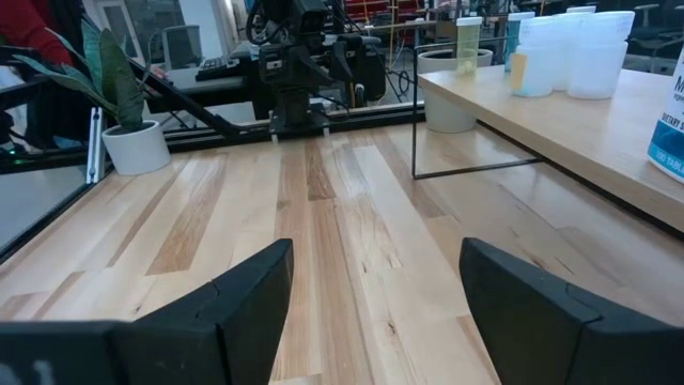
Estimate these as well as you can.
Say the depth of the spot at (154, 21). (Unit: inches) 150.5
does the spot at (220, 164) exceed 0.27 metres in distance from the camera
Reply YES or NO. YES
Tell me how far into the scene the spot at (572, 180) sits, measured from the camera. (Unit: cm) 46.3
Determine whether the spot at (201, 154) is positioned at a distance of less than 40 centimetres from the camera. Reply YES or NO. NO
